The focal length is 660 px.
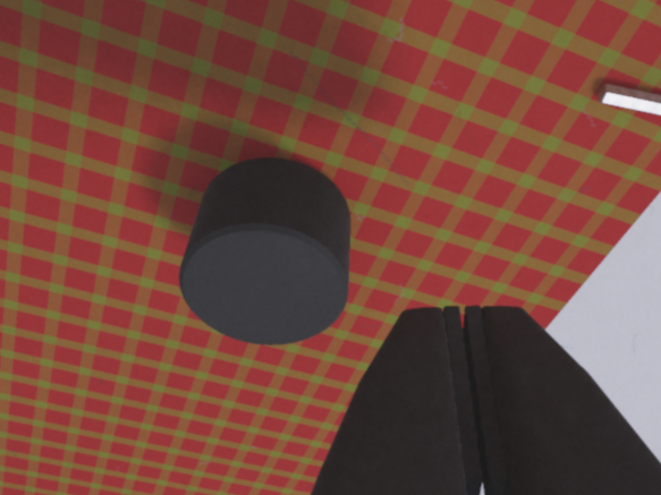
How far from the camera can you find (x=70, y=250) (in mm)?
135

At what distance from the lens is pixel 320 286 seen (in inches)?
4.34

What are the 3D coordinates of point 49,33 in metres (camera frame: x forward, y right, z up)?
(0.106, -0.043, 0.033)

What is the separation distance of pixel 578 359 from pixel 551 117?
0.220ft

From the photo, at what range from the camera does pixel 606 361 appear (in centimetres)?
15.2

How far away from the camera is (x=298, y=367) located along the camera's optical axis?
0.156 meters

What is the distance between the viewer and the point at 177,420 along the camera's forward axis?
171mm

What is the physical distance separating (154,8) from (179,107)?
0.017m

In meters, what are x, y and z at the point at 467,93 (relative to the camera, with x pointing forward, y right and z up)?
(0.108, 0.023, 0.025)

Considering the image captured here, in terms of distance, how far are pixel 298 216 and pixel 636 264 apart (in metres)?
0.073

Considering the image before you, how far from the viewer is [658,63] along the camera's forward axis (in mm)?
103

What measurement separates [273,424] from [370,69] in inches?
3.94

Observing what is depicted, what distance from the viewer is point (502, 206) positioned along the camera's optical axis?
12.3 centimetres

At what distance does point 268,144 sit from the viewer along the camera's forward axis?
0.117 m

